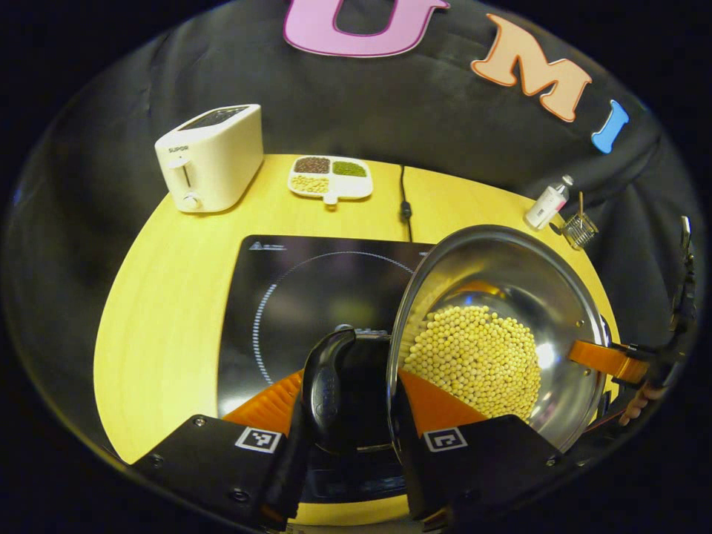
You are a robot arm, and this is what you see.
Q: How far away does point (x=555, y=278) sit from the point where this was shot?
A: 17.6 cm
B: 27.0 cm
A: A
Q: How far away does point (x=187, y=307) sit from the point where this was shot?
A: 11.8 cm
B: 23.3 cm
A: B
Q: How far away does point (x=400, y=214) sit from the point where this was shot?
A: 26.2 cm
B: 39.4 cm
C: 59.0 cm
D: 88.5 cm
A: B
